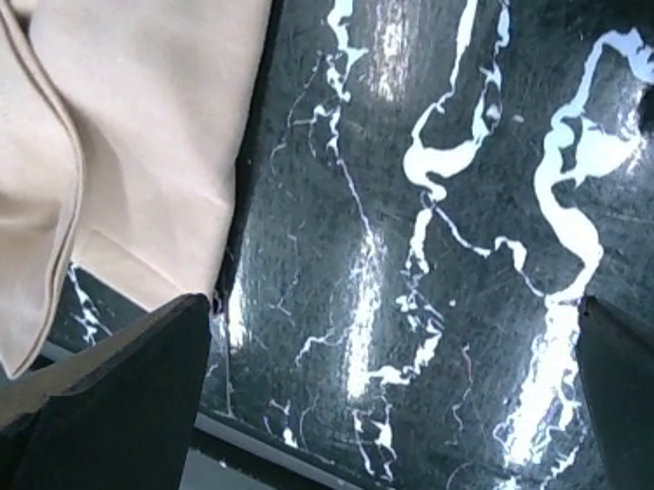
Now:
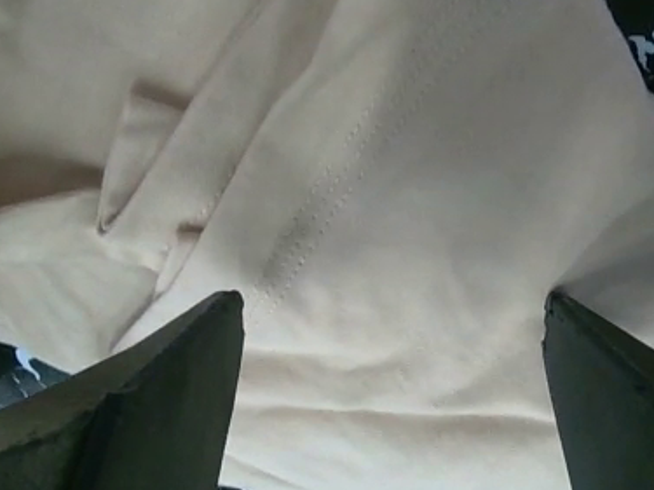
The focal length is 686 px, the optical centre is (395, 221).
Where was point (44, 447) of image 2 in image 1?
on the gripper
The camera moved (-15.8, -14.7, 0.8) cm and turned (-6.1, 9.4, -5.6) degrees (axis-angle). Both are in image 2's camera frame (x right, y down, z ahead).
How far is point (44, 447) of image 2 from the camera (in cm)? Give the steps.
In image 1: it moves with the camera, so can't triangulate
Depth by eye ≈ 7.0 cm
